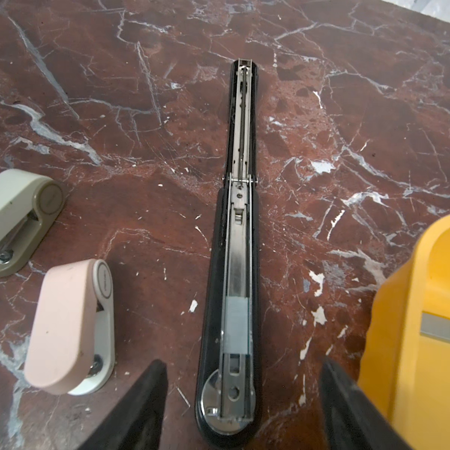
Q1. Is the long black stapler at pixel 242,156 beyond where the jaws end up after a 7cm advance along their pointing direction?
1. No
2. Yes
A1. 2

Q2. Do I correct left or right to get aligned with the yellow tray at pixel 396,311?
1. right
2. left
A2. 1

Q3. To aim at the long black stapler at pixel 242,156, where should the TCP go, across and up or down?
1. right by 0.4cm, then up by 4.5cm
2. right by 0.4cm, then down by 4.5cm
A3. 1

